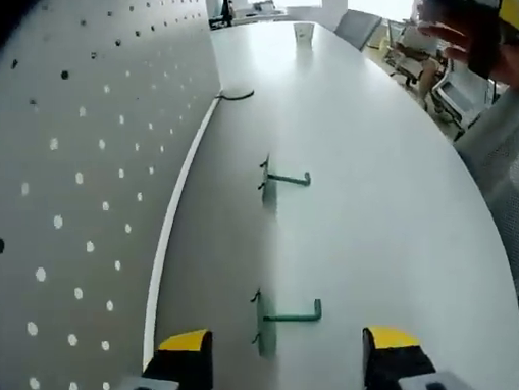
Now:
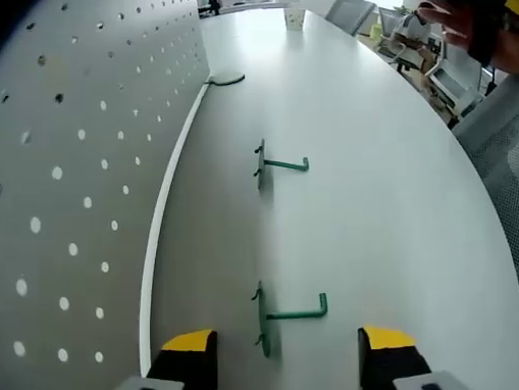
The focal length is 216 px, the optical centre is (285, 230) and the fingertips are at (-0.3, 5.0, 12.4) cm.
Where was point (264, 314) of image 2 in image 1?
[261, 315]
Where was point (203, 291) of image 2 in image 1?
[206, 293]
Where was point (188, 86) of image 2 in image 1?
[199, 100]
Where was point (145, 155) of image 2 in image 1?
[158, 167]
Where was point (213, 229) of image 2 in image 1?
[219, 237]
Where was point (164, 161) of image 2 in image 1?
[175, 173]
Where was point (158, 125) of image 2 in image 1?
[170, 137]
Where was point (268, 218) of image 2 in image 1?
[271, 228]
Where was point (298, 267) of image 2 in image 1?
[297, 274]
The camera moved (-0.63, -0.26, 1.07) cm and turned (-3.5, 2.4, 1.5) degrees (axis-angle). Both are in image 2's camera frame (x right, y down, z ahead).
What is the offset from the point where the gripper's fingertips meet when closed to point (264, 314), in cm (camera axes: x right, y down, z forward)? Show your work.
Same point in image 1: (261, 315)
Lens distortion: too large to triangulate
Estimated depth ≈ 12.3 cm
Right of the camera ≈ -1.3 cm
Down from the camera ≈ 5.0 cm
From the fingertips = (right, down, depth) - fingertips = (-1.3, 5.0, 12.3) - (-0.3, 5.0, 12.4) = (-1.0, 0.0, -0.1) cm
Would closing now pinch that exact spot? yes
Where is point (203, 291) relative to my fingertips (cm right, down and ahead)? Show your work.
Same point in image 1: (206, 293)
Lens distortion: small
Corrected for the turn = (206, 293) rotated by (3.5, -2.4, -1.5) degrees = (198, 282)
Disparity in y = 282 - 291 = -9 px, too small to triangulate
Estimated depth ≈ 13.2 cm
Right of the camera ≈ -5.4 cm
Down from the camera ≈ 4.0 cm
From the fingertips = (right, down, depth) - fingertips = (-5.4, 4.0, 13.2) - (-0.3, 5.0, 12.4) = (-5.1, -1.0, 0.8) cm
Would closing now pinch that exact spot? no
